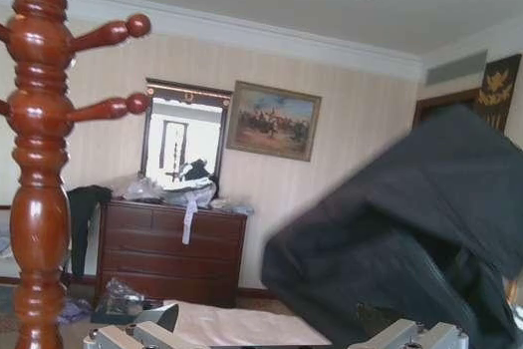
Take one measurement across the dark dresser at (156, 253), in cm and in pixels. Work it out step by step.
Physical span: about 113.6 cm
Endpoints: (98, 247), (240, 263)
Span in the image = sqrt((240 - 98)^2 + (263 - 247)^2) = 143 px
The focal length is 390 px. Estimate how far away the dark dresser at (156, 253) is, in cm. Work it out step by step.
Distance from the camera = focal length * physical span / span in the image = 390 * 113.6 / 143 = 309.8 cm
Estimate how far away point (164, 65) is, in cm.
339.4
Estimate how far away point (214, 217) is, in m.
3.19
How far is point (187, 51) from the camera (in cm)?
340.6
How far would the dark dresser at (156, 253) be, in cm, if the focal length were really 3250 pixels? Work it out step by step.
Distance from the camera = focal length * physical span / span in the image = 3250 * 113.6 / 143 = 2581.8 cm
